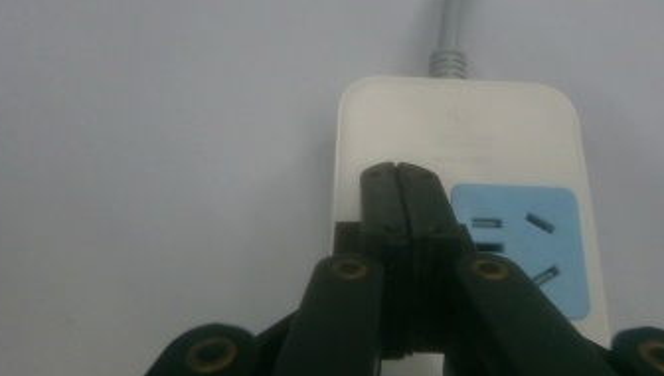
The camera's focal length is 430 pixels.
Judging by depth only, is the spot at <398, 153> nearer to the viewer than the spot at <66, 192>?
Yes.

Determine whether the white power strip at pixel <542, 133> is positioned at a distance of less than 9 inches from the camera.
Yes.

